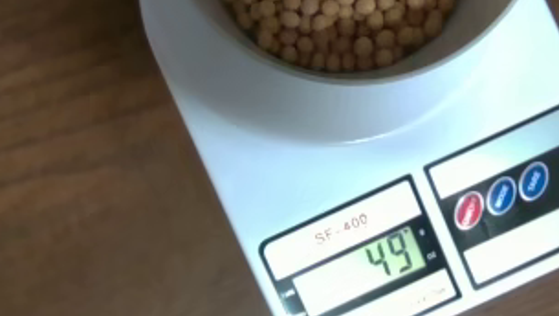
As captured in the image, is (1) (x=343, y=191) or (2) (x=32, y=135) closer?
(1) (x=343, y=191)

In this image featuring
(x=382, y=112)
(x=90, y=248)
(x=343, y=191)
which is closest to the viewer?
(x=382, y=112)

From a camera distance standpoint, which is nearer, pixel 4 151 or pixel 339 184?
pixel 339 184

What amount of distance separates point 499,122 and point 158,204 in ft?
0.48

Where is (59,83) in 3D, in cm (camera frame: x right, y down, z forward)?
(-9.7, -3.3, 26.4)

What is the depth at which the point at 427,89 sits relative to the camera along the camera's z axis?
21.8 cm

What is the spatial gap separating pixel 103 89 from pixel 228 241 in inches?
3.41

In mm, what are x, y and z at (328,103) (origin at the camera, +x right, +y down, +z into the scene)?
(17, -18, 207)

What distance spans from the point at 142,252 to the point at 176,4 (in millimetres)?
110

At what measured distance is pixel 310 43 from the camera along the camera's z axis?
0.21m

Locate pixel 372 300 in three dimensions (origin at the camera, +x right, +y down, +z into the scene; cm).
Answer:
(3.8, 5.8, 24.1)

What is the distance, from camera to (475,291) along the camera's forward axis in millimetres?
243

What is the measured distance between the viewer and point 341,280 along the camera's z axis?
24.0cm

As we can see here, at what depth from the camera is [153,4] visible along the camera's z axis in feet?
0.68

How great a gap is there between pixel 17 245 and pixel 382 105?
0.554ft

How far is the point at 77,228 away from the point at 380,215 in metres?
0.13

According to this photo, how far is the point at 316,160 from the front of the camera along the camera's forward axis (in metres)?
0.24

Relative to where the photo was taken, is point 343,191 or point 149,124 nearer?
point 343,191

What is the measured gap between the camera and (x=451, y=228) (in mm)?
241

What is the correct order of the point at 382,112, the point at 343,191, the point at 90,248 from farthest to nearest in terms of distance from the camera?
the point at 90,248 → the point at 343,191 → the point at 382,112

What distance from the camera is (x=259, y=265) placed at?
0.24 m

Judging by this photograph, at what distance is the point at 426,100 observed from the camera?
0.718 ft

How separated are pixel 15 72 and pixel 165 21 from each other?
96 millimetres
